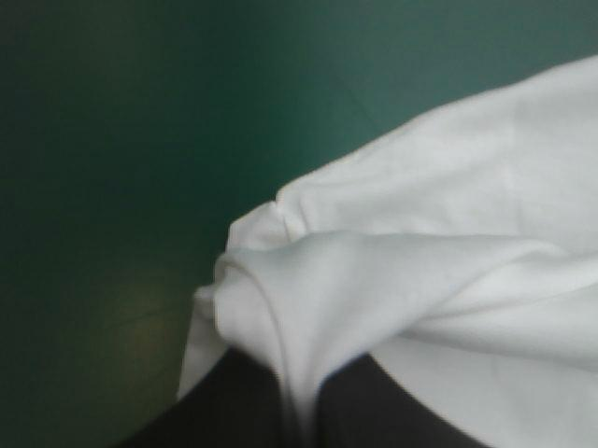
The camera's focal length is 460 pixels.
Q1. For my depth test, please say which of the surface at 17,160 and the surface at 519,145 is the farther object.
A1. In this photo, of the surface at 17,160 and the surface at 519,145, the more distant one is the surface at 17,160.

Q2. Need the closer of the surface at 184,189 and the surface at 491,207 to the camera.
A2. Between the surface at 491,207 and the surface at 184,189, the nearer to the camera turns out to be the surface at 491,207.

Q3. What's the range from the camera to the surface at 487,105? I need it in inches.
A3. The image puts the surface at 487,105 at a depth of 8.1 inches.

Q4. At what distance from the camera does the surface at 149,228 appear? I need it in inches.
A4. The scene depth at the surface at 149,228 is 9.1 inches.

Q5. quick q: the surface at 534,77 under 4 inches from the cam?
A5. Nope

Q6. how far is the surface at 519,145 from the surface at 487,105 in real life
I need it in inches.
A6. Between the surface at 487,105 and the surface at 519,145, the distance is 0.9 inches.

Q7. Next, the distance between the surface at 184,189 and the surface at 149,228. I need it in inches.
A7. The surface at 149,228 lies at a distance from the surface at 184,189 of about 1.0 inches.

